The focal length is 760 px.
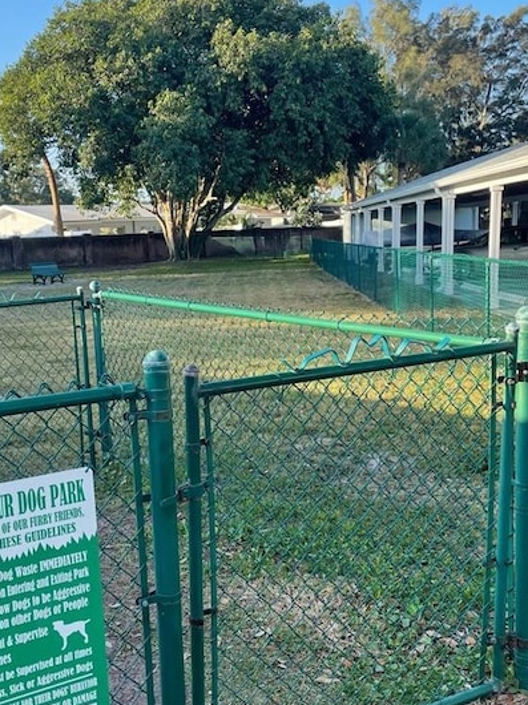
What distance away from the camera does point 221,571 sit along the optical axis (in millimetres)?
3943

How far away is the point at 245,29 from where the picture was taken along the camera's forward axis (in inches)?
1105

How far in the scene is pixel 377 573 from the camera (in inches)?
153

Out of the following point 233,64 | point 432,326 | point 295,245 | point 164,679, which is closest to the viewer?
point 164,679

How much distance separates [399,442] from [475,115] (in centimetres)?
4696

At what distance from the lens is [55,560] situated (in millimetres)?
1847

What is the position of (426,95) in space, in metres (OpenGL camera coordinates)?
(9.50, 15.18, -45.87)

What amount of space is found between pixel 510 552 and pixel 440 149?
42.1 metres

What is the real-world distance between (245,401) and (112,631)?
3.58 metres

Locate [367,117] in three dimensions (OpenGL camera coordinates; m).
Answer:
(3.96, 9.05, -29.80)

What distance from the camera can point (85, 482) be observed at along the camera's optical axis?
1.87 meters

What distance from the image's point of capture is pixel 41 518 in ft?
5.93

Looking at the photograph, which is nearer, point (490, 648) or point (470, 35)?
point (490, 648)

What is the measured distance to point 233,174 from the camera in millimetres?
28006

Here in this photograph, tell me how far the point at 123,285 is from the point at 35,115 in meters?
11.0

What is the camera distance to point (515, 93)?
48529 millimetres

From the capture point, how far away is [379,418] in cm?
680

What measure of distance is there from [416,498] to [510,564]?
1999mm

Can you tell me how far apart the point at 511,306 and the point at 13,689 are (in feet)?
30.5

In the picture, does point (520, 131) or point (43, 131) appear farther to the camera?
point (520, 131)

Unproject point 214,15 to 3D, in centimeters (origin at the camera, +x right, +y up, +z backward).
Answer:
(-181, 1226, -2768)

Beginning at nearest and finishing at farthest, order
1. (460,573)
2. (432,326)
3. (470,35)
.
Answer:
(460,573) → (432,326) → (470,35)
